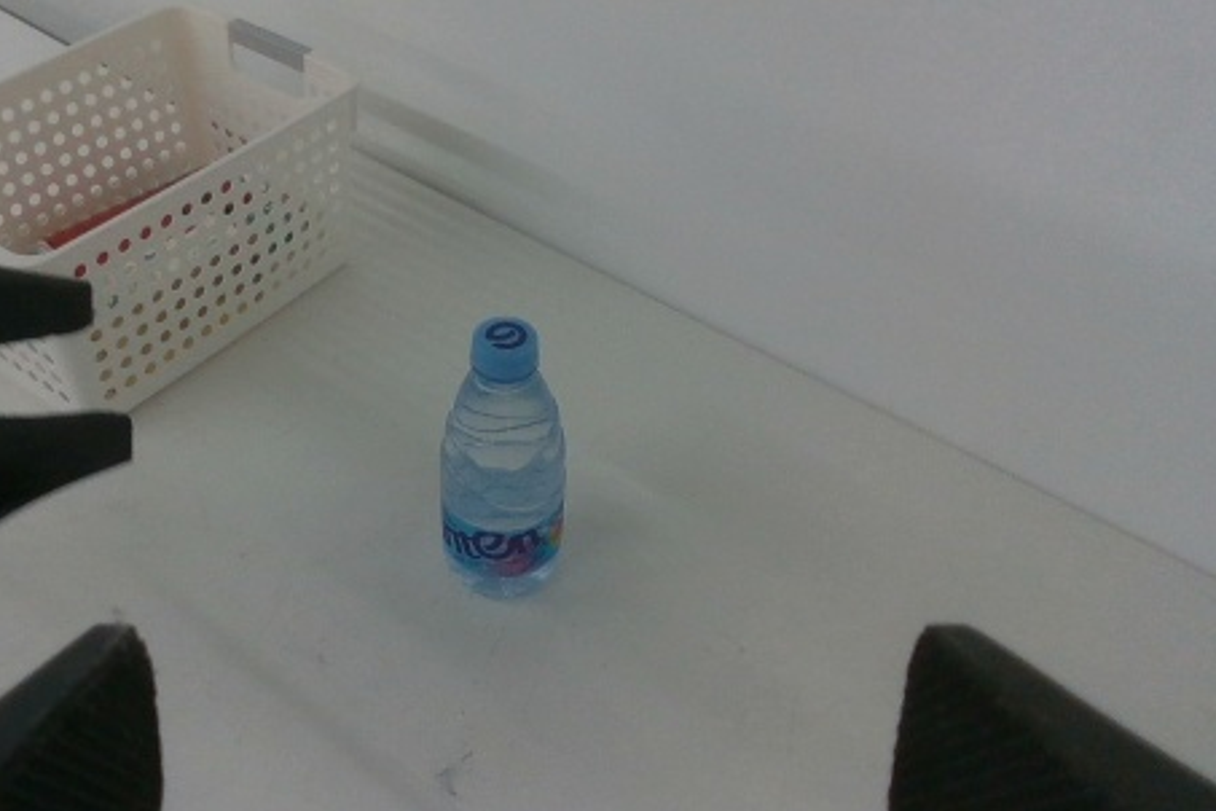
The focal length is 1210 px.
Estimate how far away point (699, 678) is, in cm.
62.6
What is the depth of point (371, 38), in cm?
91.4
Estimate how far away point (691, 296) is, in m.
0.83
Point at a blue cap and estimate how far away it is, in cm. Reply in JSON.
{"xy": [503, 342], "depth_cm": 54.8}
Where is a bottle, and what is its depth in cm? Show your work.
Pixel: (503, 447)
Edges: (441, 457), (565, 457)
Apparent size = 565 − 441 = 124 px
Actual size ≈ 6.0 cm
Depth = focal length × actual size / apparent size = 1210 × 6.0 / 124 = 58.5 cm
